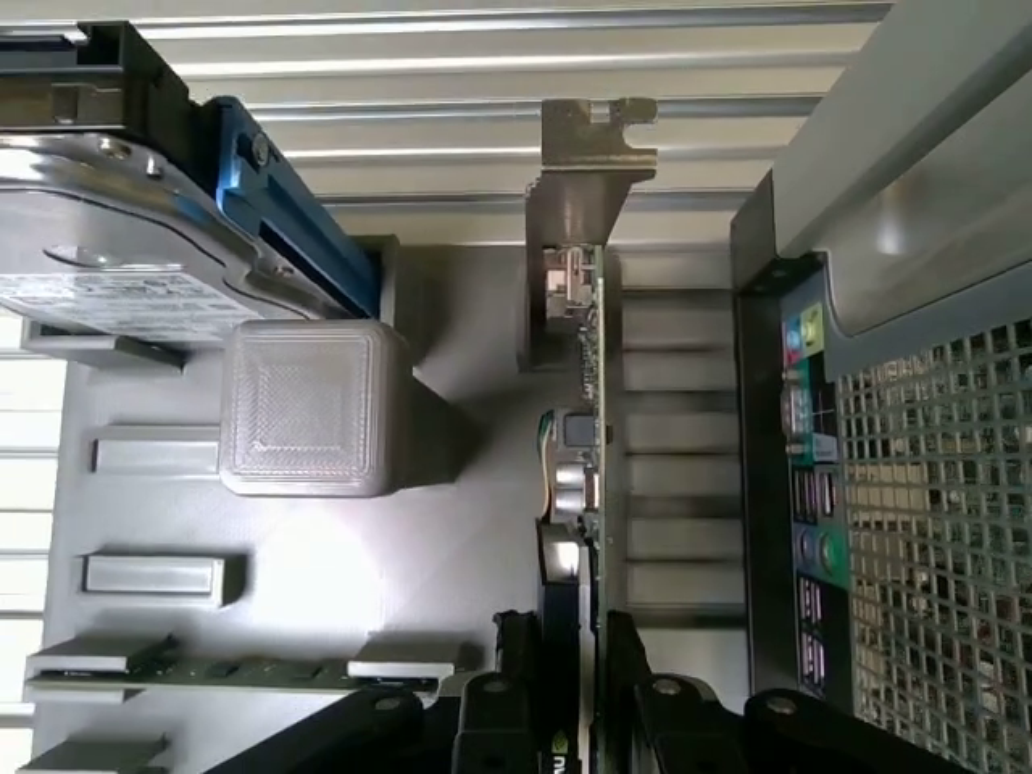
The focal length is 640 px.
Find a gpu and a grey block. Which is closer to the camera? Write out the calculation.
Gpu: pixel (579, 436), depth ≈ 14.4 cm
Grey block: pixel (315, 403), depth ≈ 9.8 cm
Depths: 9.8 < 14.4
Closer: grey block
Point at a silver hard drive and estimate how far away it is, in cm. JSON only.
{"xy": [112, 226], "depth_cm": 11.8}
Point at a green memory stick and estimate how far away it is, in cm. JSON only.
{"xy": [210, 665], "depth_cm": 22.2}
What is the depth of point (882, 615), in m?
0.154
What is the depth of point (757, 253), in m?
0.206
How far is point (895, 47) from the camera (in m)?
0.122
